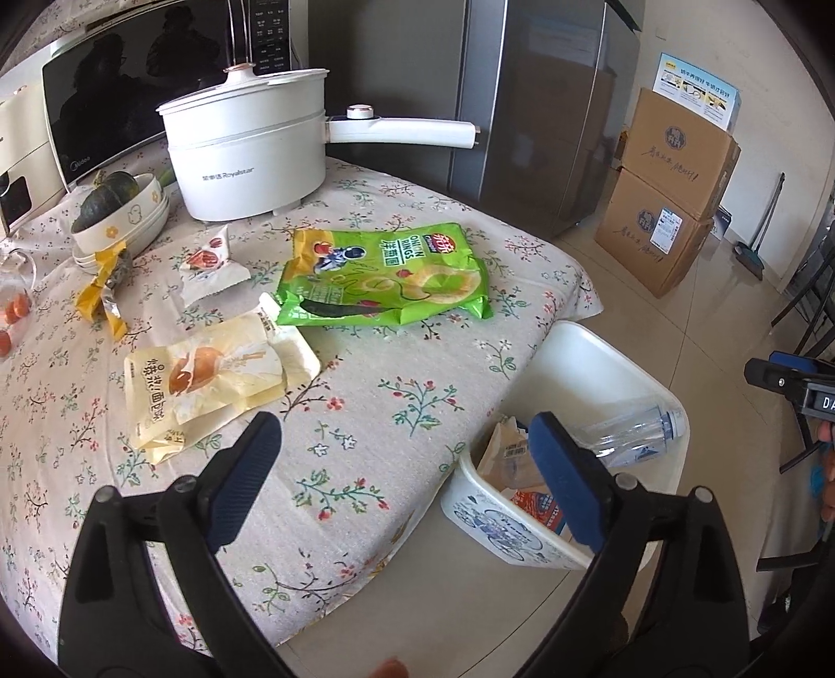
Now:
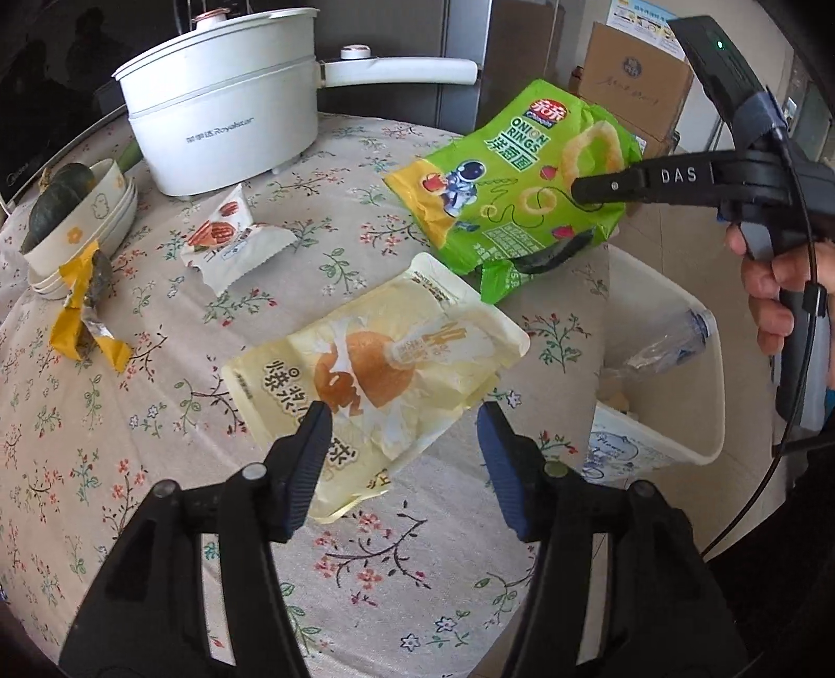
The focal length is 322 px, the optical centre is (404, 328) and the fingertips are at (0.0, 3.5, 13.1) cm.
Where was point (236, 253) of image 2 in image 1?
[206, 279]
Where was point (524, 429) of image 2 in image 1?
[345, 470]
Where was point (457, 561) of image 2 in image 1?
[250, 544]
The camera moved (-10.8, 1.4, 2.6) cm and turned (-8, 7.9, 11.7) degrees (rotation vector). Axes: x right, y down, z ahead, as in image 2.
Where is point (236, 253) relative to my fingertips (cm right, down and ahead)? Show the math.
Same point in image 1: (206, 279)
Lens distortion: too large to triangulate
Depth ≈ 19.0 cm
Right of the camera ≈ -11.2 cm
Down from the camera ≈ -5.0 cm
Offset = (right, down, depth) - fingertips = (-11.2, -5.0, 19.0) - (0.0, 3.5, 13.1) = (-11.2, -8.5, 5.9) cm
Would closing now pinch that exact spot? no
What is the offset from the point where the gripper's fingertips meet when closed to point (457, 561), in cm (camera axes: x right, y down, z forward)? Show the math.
Same point in image 1: (250, 544)
Lens distortion: too large to triangulate
Depth ≈ 11.8 cm
Right of the camera ≈ 2.5 cm
Down from the camera ≈ 10.8 cm
Offset = (right, down, depth) - fingertips = (2.5, 10.8, 11.8) - (0.0, 3.5, 13.1) = (2.5, 7.3, -1.3) cm
Would closing now pinch that exact spot? no
